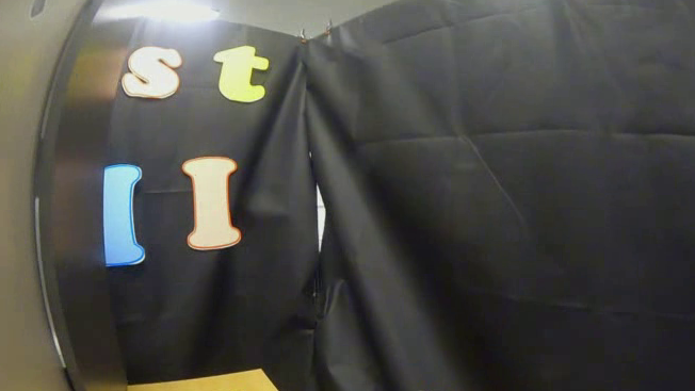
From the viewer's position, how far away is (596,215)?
475 mm

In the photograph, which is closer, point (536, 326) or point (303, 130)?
point (536, 326)

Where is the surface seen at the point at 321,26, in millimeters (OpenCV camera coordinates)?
(-95, -809, 1242)

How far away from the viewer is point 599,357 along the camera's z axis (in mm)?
414

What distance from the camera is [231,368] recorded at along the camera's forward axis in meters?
0.867

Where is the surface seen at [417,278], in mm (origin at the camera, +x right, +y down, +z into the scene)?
(168, 218, 762)

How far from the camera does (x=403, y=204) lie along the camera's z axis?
0.799m

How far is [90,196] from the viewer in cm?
41.3

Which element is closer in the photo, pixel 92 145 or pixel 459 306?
pixel 92 145

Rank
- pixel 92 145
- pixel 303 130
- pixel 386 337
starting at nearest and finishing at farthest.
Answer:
pixel 92 145
pixel 386 337
pixel 303 130

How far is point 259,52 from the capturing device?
1123mm

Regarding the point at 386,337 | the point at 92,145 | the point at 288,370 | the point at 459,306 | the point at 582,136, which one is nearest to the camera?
the point at 92,145

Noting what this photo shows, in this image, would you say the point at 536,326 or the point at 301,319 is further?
the point at 301,319

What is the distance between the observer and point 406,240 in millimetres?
794

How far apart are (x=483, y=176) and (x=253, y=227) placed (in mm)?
677

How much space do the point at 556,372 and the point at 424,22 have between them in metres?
0.991

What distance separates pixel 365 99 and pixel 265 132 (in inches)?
14.19

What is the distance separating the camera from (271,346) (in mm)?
935

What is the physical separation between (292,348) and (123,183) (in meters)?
0.761

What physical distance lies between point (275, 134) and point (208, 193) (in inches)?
12.90

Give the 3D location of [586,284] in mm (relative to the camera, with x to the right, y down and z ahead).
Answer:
(426, 152, 468)

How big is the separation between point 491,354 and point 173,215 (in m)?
0.888

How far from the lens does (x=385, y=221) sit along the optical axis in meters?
0.853
